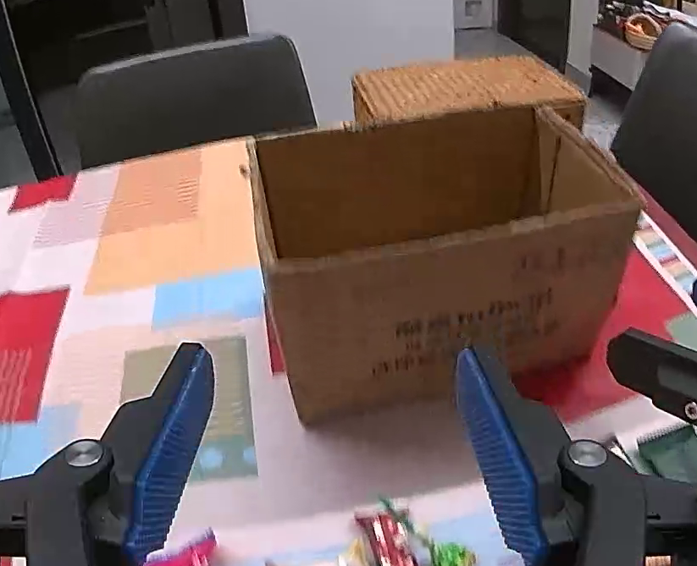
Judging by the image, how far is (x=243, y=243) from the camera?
515 millimetres

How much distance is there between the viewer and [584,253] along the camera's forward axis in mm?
288

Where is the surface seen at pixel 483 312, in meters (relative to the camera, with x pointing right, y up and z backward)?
(0.080, -0.019, -0.305)

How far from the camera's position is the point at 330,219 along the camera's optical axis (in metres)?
0.412

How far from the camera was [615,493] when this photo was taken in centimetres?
7.3

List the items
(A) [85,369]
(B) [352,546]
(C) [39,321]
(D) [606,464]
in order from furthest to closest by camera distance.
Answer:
(C) [39,321] → (A) [85,369] → (B) [352,546] → (D) [606,464]

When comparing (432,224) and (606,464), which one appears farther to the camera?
(432,224)

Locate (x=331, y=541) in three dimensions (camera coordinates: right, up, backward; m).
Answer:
(-0.009, -0.161, -0.294)

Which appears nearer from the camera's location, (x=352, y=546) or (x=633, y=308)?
(x=352, y=546)

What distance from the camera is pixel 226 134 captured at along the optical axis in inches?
29.75

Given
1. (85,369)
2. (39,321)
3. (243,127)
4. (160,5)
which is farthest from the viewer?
(160,5)

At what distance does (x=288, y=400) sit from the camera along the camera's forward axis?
0.376 m

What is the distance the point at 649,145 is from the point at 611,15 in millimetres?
1763

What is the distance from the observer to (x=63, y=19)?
154.0cm

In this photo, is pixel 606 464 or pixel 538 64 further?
pixel 538 64

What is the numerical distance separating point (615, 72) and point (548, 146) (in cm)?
223.1

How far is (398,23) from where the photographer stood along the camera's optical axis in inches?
52.56

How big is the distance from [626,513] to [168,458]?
81 millimetres

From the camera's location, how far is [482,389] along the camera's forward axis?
0.345 ft

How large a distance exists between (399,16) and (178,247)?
1.120 metres

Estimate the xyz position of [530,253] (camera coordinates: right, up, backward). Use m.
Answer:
(0.102, 0.015, -0.278)

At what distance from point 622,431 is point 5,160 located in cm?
186.8

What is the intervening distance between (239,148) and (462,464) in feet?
1.654
